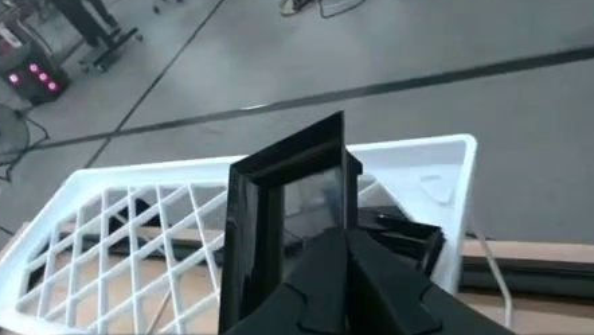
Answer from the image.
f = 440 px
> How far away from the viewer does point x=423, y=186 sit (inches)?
about 8.2 inches
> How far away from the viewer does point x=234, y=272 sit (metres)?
about 0.146 metres
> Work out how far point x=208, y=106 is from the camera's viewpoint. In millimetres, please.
about 2713 millimetres
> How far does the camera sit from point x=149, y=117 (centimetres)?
about 301.9 centimetres
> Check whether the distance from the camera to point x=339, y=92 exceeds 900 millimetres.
yes
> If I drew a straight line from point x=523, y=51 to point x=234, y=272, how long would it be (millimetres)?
about 1911 millimetres
